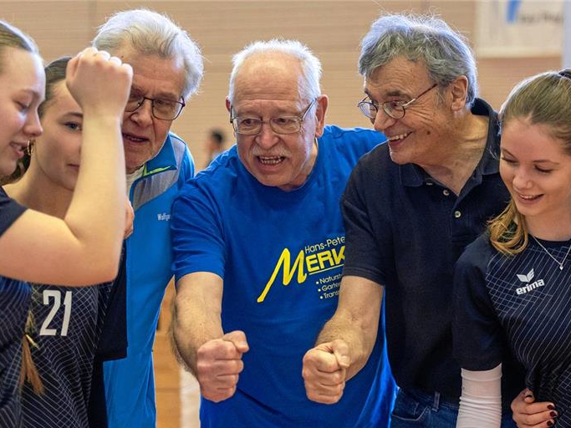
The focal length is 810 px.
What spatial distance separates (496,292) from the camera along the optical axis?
2.03 meters

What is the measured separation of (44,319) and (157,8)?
858 cm

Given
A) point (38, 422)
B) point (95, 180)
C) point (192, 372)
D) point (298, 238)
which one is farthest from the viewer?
point (298, 238)

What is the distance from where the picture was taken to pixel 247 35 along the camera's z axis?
10160 millimetres

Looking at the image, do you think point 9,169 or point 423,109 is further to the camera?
point 423,109

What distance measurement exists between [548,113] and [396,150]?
505mm

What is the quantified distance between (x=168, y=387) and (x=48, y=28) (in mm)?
5891

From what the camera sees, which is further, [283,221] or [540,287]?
[283,221]

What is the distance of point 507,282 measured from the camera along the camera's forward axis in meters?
2.03

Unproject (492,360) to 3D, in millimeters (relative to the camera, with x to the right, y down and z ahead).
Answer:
(526, 372, 2050)

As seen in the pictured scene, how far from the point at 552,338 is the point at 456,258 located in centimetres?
44

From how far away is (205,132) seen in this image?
34.8ft

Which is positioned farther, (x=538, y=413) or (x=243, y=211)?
(x=243, y=211)

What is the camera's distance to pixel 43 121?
1970 mm

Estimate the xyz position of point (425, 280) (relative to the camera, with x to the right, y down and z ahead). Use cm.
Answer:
(40, 19, 232)

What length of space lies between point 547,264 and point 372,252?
0.53m

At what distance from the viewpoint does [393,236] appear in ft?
7.85

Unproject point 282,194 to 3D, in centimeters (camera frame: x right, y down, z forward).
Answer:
(-1, -6, 262)

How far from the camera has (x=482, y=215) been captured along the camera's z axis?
2.29 metres

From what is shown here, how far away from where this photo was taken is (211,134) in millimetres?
10109

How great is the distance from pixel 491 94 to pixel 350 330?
8.21m

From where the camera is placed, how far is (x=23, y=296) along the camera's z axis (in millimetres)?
1564

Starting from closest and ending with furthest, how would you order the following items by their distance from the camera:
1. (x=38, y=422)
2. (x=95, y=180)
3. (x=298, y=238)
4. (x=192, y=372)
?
1. (x=95, y=180)
2. (x=38, y=422)
3. (x=192, y=372)
4. (x=298, y=238)
